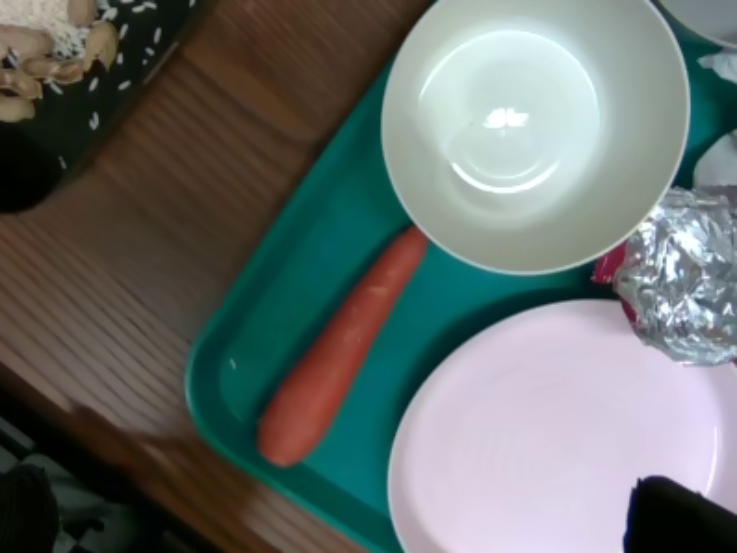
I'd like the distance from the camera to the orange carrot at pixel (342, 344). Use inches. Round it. 11 inches.
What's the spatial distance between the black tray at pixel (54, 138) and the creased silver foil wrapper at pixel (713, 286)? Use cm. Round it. 30 centimetres.
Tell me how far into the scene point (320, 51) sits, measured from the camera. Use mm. 274 millimetres.
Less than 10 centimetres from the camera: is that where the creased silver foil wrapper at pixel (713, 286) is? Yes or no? No.
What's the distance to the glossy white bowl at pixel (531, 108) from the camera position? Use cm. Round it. 28 centimetres.
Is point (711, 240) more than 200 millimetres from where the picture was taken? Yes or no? Yes.
